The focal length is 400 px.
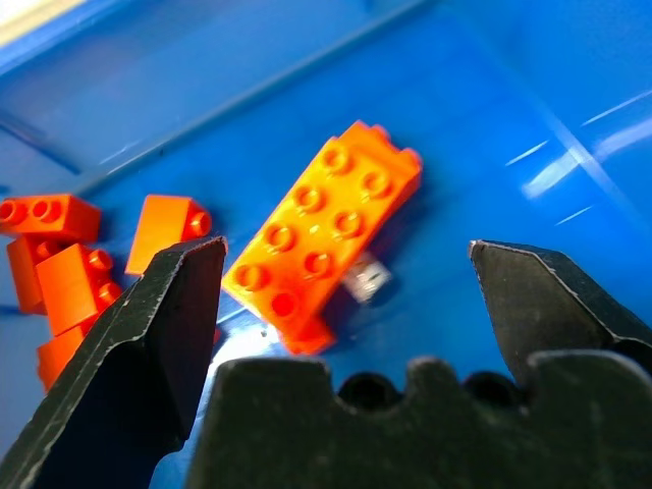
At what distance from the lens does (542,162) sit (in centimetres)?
14.2

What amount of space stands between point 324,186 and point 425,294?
4.9 centimetres

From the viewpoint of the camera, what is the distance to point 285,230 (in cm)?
12.4

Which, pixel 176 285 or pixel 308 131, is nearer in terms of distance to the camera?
pixel 176 285

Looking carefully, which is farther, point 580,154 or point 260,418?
point 580,154

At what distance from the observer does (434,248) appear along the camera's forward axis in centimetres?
13.9

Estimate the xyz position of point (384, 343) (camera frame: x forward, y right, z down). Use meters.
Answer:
(0.132, 0.021, 0.033)

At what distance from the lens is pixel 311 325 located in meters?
0.12

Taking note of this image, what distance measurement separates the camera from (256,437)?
4.2 cm

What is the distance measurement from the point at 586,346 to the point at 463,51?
0.436ft

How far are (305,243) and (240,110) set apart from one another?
7.9 cm

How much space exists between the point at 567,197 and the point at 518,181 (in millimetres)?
17

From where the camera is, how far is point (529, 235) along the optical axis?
0.14 meters

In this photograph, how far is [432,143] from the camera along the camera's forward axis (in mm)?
152

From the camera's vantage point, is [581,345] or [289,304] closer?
[581,345]

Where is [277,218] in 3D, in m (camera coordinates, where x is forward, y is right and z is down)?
(0.127, -0.014, -0.008)

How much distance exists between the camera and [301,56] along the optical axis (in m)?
0.17
